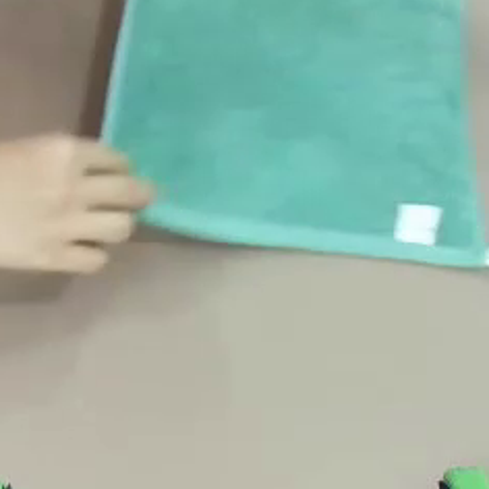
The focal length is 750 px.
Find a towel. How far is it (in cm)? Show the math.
Location: (289, 90)
Endpoints: (113, 68), (467, 127)
Apparent span = sqrt((467 - 113)**2 + (127 - 68)**2) = 359 px
Physical span ~ 33.2 cm
Distance from the camera = focal length * physical span / apparent span = 750 * 33.2 / 359 = 69.4 cm
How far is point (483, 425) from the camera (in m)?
0.578
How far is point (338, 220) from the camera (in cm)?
63.2
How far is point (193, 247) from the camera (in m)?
0.617
